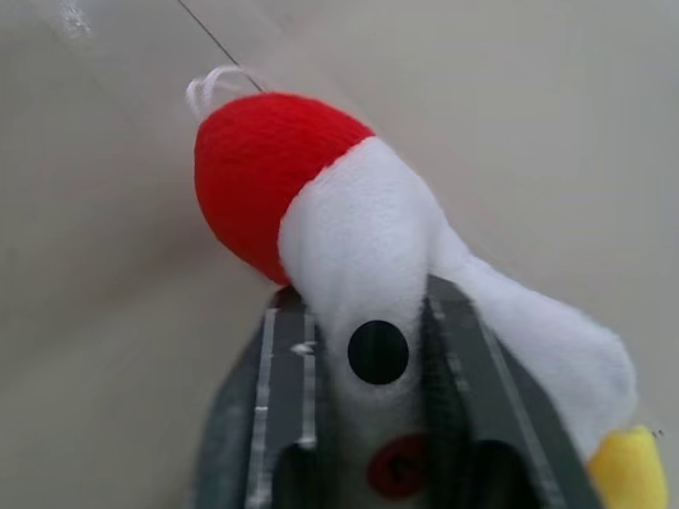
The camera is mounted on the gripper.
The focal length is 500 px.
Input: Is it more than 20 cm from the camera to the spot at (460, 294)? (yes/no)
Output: no
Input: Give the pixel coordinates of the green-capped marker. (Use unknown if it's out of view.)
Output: unknown
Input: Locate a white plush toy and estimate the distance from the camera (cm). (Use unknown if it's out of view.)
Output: (417, 276), 7.7 cm
